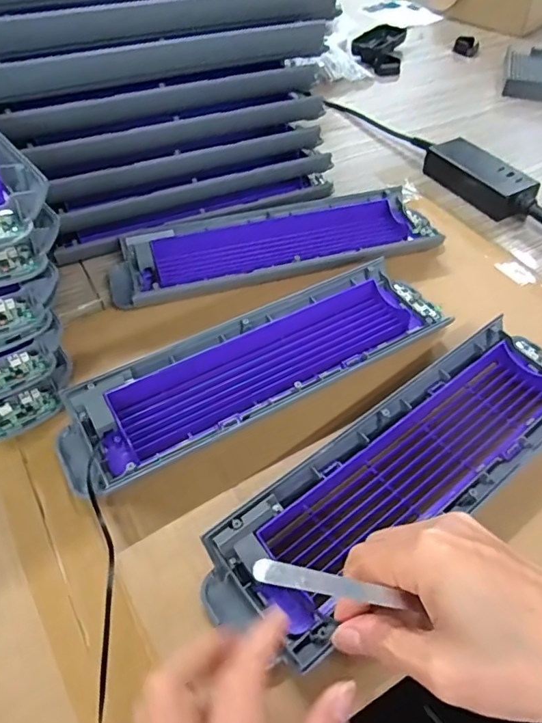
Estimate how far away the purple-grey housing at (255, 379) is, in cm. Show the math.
Endpoints: (57, 454), (417, 291)
Actual span ≈ 28.4 cm
Apparent span = sqrt((417 - 57)^2 + (454 - 291)^2) = 395 px
Focal length ≈ 530 px
Distance from the camera = focal length * actual span / apparent span = 530 * 28.4 / 395 = 38.1 cm
